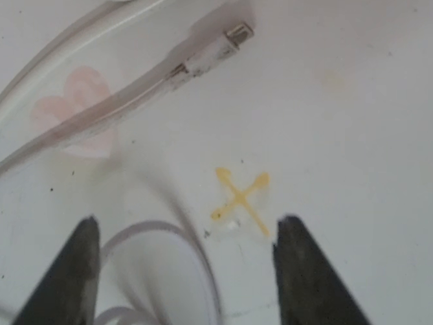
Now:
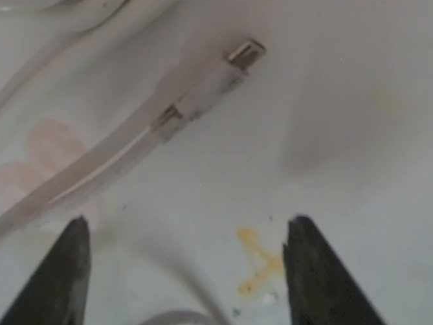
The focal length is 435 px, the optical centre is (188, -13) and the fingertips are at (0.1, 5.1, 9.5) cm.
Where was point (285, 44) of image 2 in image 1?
[266, 30]
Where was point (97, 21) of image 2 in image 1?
out of view
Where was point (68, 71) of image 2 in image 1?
[107, 32]
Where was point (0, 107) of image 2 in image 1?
[50, 52]
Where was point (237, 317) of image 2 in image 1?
[207, 238]
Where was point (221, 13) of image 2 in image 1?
[225, 2]
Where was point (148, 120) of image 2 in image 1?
[162, 74]
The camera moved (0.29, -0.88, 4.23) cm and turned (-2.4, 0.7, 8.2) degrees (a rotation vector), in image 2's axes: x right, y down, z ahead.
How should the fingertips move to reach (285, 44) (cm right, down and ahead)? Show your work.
Same point in image 1: (266, 30)
Lens distortion: small
Without the rotation = (266, 30) rotated by (2.4, -0.7, -8.2) degrees = (264, 1)
Disparity in y = 1 - 44 = -43 px
Pixels from centre = 1 - (-13) = 14 px
Depth = (focal length × move down - pixels from centre × move ahead) / disparity = (435 × (-0.88) - 14 × 4.23) / (-43) = (-382.8 - 59.22) / (-43) = -442.02 / (-43) = 10.3 cm
Right of the camera = (x - centre x) × depth / focal length = (285 - 188) × 10.3 / 435 = 2.3 cm
Down from the camera = (y - centre y) × depth / focal length = (44 - (-13)) × 10.3 / 435 = 1.3 cm
Offset = (right, down, depth) - fingertips = (2.3, 1.3, 10.3) - (0.1, 5.1, 9.5) = (2.2, -3.8, 0.8) cm
Between the fingers? no
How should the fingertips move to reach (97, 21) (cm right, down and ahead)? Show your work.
Same point in image 1: out of view, so can't triangulate
Depth ≈ 11.2 cm
Right of the camera = (x - centre x) × depth / focal length = (97 - 188) × 11.2 / 435 = -2.3 cm
Down from the camera = (y - centre y) × depth / focal length = (21 - (-13)) × 11.2 / 435 = 0.9 cm
Offset = (right, down, depth) - fingertips = (-2.3, 0.9, 11.2) - (0.1, 5.1, 9.5) = (-2.4, -4.2, 1.7) cm
Between the fingers? no
